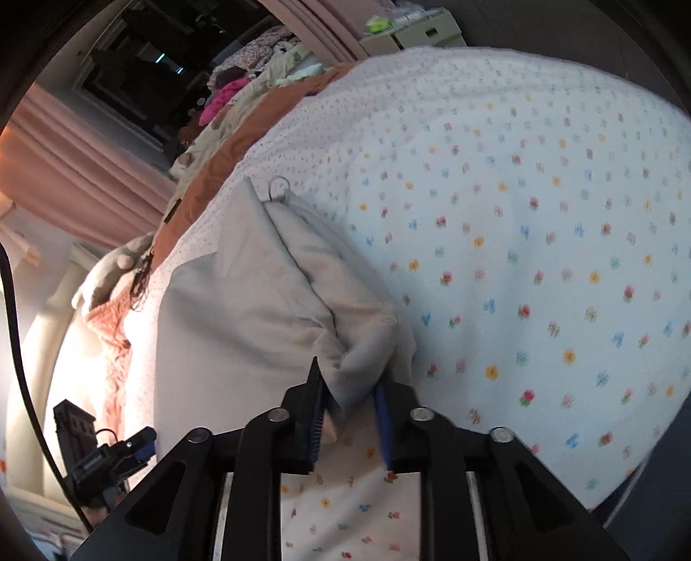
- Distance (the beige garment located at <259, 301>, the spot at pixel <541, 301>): 7in
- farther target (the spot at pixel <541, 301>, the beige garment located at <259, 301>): The beige garment located at <259, 301>
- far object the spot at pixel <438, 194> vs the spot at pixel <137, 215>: The spot at pixel <137, 215>
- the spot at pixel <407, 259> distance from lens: 7in
